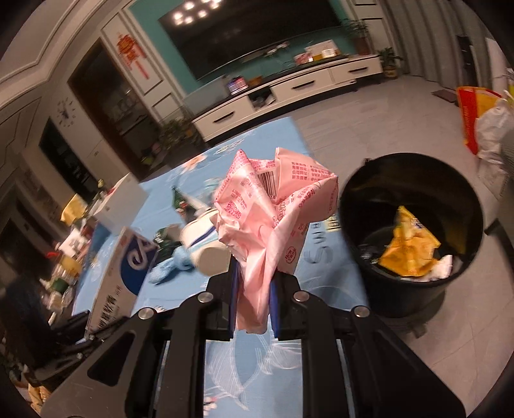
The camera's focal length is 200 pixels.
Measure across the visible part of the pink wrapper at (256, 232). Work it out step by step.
Actual size ≈ 5.6 cm
Opposite edges: (218, 210), (299, 257)
Size in the image = √((299 - 218)² + (257 - 210)²) = 94 px
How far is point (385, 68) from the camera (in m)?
1.39
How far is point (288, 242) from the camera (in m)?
0.10
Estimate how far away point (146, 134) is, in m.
3.20
